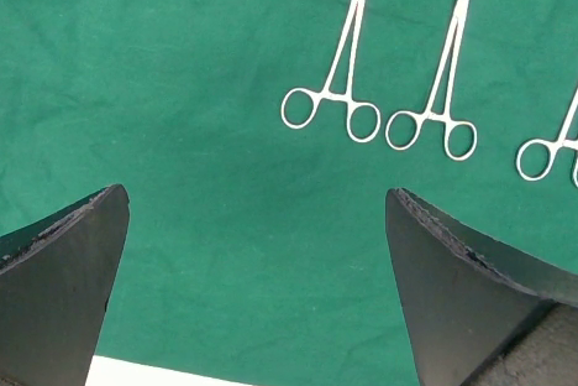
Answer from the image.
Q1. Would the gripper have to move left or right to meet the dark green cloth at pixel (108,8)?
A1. Easy: left.

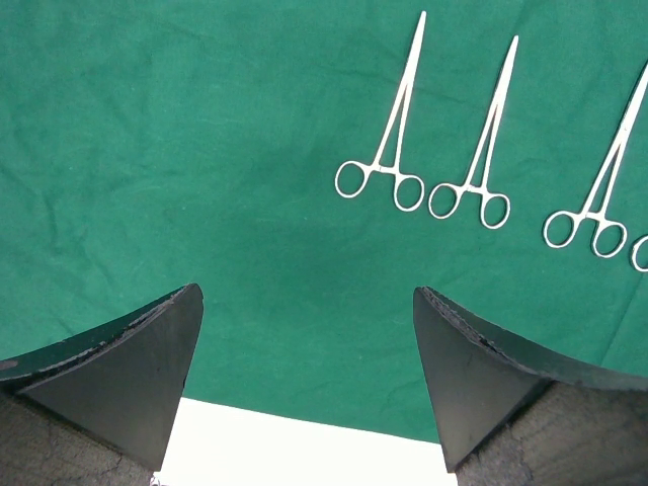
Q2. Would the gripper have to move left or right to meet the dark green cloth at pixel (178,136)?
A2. Easy: left.

